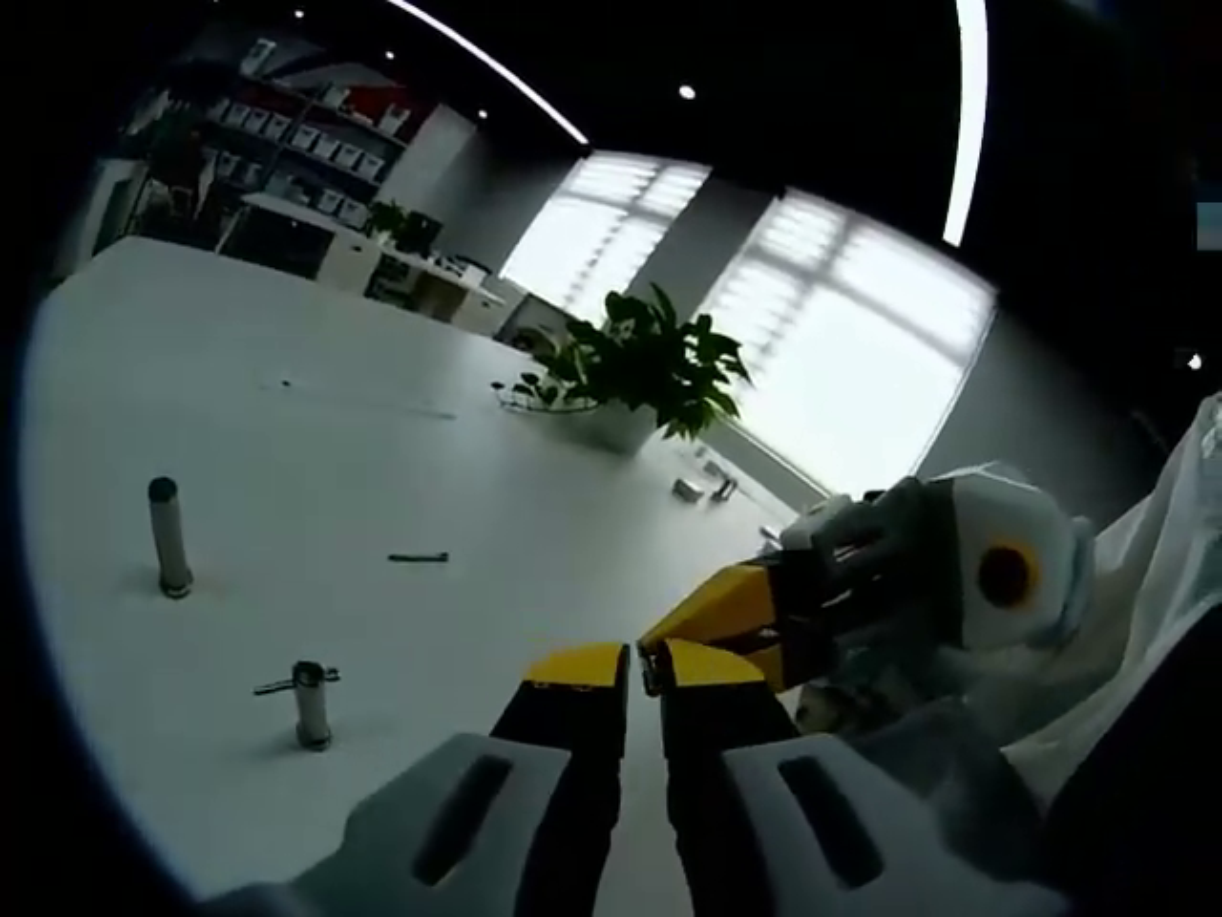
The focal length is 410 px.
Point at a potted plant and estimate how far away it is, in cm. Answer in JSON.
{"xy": [642, 373], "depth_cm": 81.7}
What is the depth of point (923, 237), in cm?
185.8
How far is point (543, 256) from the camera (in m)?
3.532
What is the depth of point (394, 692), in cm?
16.7
